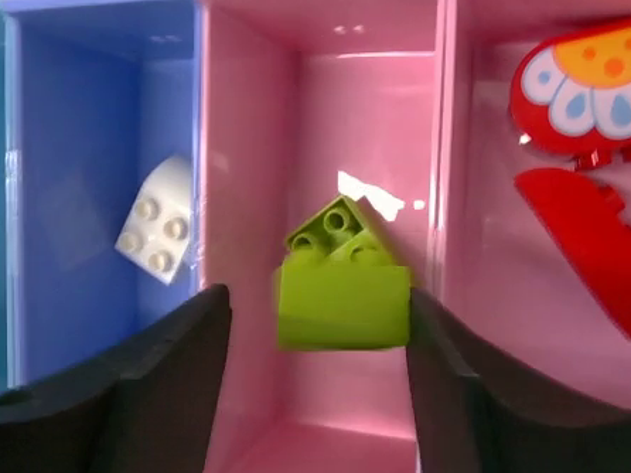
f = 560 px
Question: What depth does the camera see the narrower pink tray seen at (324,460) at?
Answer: Along the camera's viewing axis, the narrower pink tray seen at (324,460) is 8.2 inches out.

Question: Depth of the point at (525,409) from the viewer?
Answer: From the lens, the point at (525,409) is about 2.7 inches away.

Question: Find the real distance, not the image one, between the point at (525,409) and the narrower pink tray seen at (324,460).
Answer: Going straight from the point at (525,409) to the narrower pink tray seen at (324,460) covers 6.1 inches.

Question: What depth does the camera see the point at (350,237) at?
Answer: Along the camera's viewing axis, the point at (350,237) is 8.2 inches out.

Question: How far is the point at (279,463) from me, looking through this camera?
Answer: The camera's distance to the point at (279,463) comes out to 8.1 inches.

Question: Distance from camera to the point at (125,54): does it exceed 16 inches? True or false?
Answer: false

